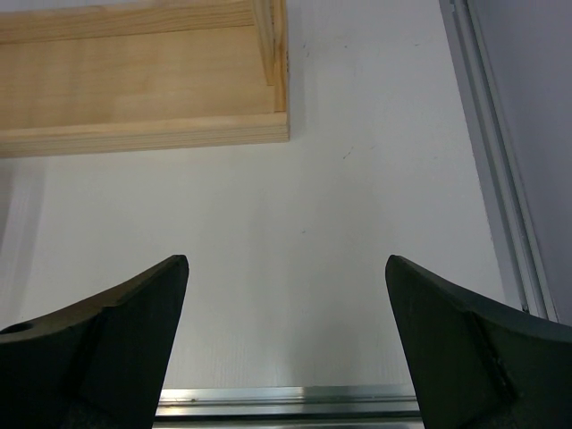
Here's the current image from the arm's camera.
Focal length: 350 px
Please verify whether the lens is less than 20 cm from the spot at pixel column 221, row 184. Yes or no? no
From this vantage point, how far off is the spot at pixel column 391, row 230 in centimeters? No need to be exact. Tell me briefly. Its depth is about 46 cm.
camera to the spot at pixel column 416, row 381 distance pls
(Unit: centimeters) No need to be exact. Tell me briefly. 12 cm.
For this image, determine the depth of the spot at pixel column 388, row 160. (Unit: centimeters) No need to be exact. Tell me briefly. Roughly 49 cm from the viewpoint.
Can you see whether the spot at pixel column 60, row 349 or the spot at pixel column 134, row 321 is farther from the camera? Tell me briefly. Probably the spot at pixel column 134, row 321.
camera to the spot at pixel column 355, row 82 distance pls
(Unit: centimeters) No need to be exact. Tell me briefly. The spot at pixel column 355, row 82 sits about 53 cm away.
